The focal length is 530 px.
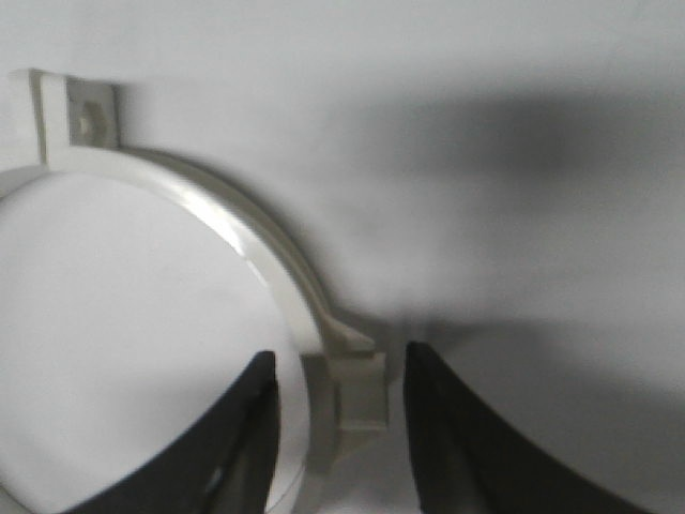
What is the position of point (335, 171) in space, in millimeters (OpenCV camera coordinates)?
(-1, -18, 128)

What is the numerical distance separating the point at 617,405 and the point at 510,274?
4.1 centimetres

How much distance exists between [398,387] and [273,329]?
0.04 meters

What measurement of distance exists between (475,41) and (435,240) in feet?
0.15

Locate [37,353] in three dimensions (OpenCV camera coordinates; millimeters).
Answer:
(-81, 29, 143)

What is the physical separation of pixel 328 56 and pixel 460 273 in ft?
0.20

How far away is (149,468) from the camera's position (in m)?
0.07

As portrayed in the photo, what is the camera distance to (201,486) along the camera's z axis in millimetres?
66

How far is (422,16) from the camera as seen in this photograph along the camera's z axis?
0.12 m

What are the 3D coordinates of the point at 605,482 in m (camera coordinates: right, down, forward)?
(0.066, 0.059, 0.132)

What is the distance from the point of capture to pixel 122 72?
5.09 inches

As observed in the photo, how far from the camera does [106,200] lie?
0.13 meters

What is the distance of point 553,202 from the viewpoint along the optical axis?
0.12 m

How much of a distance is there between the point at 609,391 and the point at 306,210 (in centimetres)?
8.6

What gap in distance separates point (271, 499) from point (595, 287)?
0.10 metres

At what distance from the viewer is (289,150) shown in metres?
0.13

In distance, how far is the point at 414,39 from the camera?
122 mm

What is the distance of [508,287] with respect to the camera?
0.419ft
